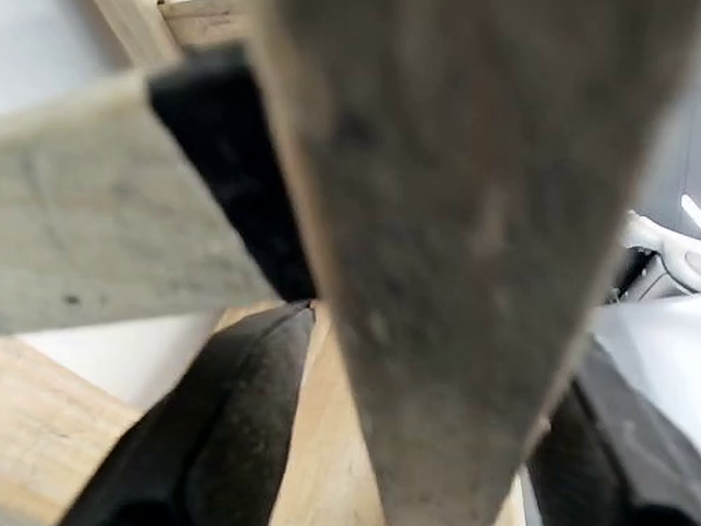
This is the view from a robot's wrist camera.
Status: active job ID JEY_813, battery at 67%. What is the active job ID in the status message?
The active job ID is JEY_813.
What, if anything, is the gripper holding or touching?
A wooden bar is between the gripper's fingers, but it isn't clear whether they are gripping it.
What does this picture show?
A blurry close-up of pale wooden bars between two dark gripper fingers, with a black band at a joint and a wooden surface behind.
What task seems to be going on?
Handling or assembling wooden parts
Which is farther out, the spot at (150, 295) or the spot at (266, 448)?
The spot at (266, 448), it's more distant.
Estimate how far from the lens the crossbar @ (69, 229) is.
It's 2 inches away.
